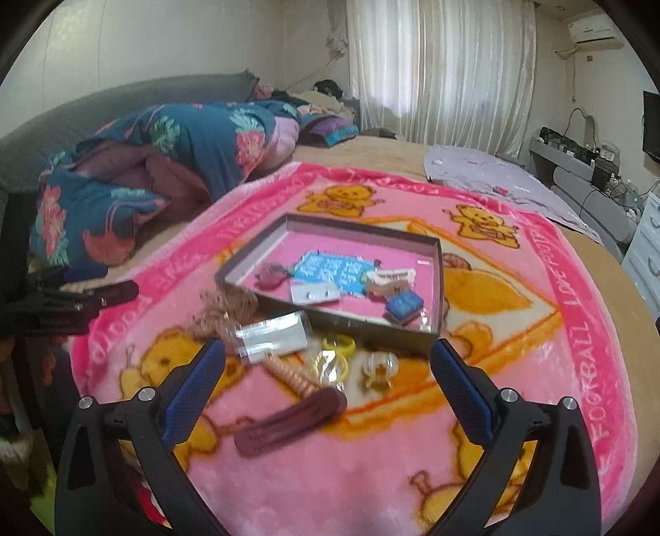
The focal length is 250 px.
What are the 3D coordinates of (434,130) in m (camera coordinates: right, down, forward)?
(1.136, -1.484, 2.208)

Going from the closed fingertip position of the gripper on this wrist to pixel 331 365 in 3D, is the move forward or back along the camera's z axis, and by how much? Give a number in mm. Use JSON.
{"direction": "forward", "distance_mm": 117}

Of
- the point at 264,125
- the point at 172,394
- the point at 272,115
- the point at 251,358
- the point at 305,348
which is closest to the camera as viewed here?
the point at 172,394

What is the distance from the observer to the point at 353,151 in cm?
117.6

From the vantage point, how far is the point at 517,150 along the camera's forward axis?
198.0 cm

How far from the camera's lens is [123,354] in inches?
10.10

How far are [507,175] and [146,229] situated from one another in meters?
1.56

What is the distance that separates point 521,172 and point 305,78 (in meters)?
2.44

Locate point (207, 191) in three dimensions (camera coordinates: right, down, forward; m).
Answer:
(-0.316, -0.211, 0.594)

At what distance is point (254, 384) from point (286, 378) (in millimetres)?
38

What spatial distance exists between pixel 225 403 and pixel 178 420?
0.19 meters

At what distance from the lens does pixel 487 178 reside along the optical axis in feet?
2.81

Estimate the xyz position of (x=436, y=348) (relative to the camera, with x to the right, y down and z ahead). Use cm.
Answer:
(5.0, 3.5, 10.4)

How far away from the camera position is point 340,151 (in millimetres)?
1184

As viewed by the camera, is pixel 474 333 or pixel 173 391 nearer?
pixel 173 391

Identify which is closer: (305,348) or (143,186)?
(305,348)

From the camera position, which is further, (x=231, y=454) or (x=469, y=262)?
(x=469, y=262)

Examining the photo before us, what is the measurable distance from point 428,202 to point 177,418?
2.286ft

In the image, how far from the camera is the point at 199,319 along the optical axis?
289mm

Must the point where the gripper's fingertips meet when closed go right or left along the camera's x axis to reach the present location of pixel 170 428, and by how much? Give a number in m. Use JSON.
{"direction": "left", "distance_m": 0.049}

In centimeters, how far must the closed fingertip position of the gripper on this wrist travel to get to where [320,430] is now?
13.4

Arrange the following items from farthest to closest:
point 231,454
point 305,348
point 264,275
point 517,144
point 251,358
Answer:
1. point 517,144
2. point 264,275
3. point 305,348
4. point 251,358
5. point 231,454

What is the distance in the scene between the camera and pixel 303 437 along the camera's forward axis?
7.68 inches

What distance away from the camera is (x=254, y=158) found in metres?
0.65

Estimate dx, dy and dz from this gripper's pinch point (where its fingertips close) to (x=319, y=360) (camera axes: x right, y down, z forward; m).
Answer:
(-0.009, 0.055, 0.118)

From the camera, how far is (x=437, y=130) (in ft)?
7.19

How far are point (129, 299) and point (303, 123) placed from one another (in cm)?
142.3
